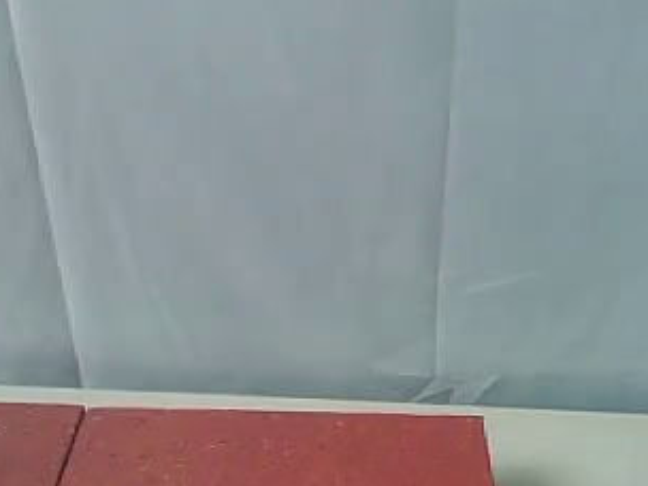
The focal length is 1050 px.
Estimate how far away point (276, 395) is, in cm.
76.0
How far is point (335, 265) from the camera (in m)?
0.697
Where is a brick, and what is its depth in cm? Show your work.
Position in the image: (209, 480)
Edge pixels: (65, 479), (492, 485)
Apparent size = sqrt((492 - 65)^2 + (485 - 479)^2) = 427 px
Real size: about 23.5 cm
Distance from the camera = focal length * real size / apparent size = 1050 * 23.5 / 427 = 57.8 cm
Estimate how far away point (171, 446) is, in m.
0.604
